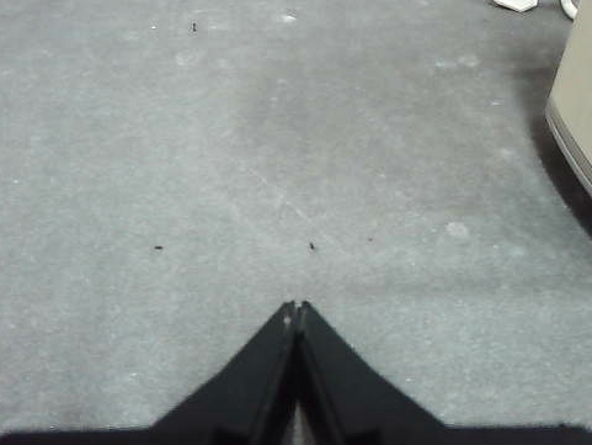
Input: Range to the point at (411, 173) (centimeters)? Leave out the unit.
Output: 30.7
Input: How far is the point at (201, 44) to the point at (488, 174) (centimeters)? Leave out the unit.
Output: 23.9
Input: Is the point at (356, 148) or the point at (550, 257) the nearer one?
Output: point at (550, 257)
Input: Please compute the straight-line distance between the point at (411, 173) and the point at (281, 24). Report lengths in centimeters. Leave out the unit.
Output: 21.1
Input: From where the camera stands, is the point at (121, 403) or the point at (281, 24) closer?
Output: point at (121, 403)
